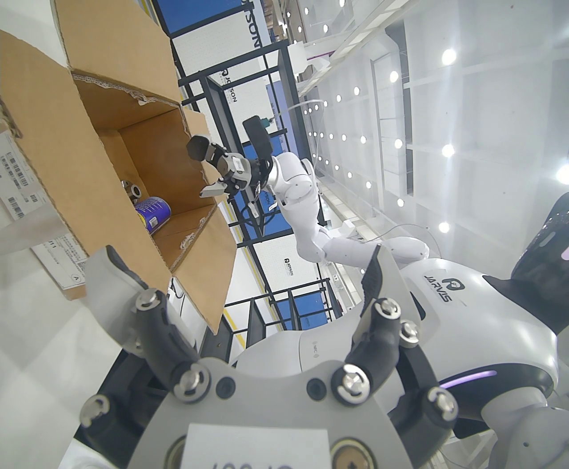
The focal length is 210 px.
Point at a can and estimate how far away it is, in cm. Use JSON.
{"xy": [154, 212], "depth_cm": 41.7}
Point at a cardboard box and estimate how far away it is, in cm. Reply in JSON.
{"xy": [107, 101], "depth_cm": 27.5}
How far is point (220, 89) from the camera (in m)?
1.060
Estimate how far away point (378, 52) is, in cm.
445.6
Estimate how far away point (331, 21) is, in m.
4.448
